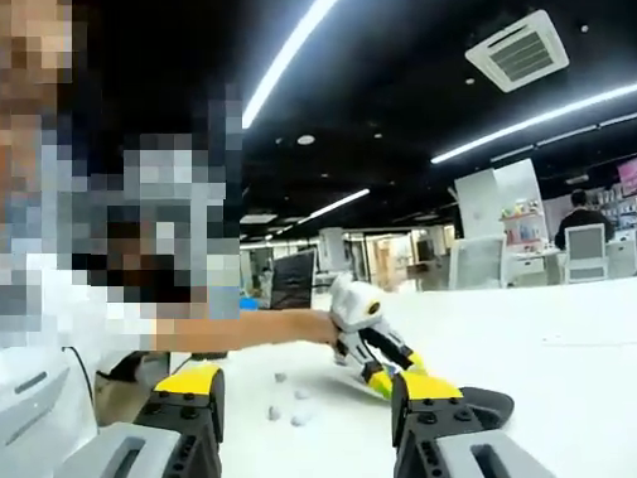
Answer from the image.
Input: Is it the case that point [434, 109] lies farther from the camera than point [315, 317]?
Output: yes
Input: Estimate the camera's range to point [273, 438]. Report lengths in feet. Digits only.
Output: 0.8
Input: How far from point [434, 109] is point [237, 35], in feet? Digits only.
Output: 7.7
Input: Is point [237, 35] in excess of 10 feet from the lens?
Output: no
